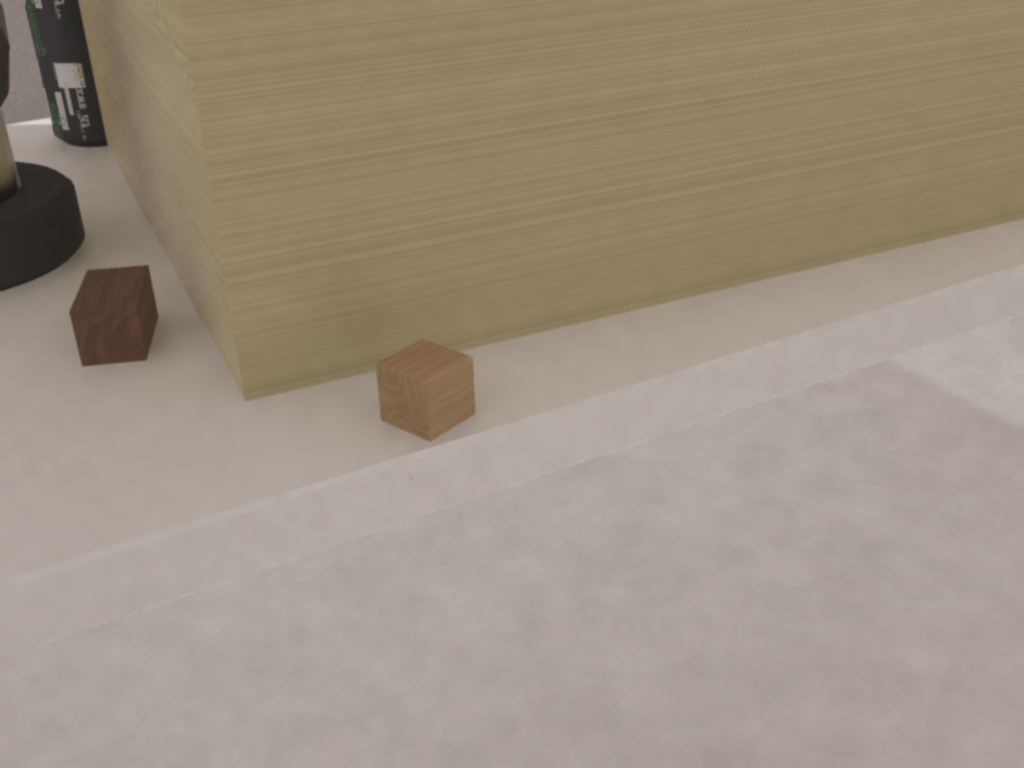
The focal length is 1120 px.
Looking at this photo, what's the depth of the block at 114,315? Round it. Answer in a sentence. The block at 114,315 appears at a camera distance of 49 cm.
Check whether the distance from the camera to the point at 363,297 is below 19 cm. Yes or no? No.
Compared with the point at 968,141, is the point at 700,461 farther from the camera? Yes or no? Yes.
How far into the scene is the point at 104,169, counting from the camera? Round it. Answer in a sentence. The scene depth at the point at 104,169 is 74 cm.
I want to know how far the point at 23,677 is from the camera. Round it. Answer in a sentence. The photo places the point at 23,677 at a depth of 122 cm.
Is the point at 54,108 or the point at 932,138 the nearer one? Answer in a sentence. Of the point at 54,108 and the point at 932,138, the one in front from the camera's view is the point at 932,138.
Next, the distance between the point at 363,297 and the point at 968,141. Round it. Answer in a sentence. distance from the point at 363,297 to the point at 968,141 is roughly 33 cm
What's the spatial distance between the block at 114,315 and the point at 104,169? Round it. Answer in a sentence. The point at 104,169 lies at a distance from the block at 114,315 of about 30 cm.
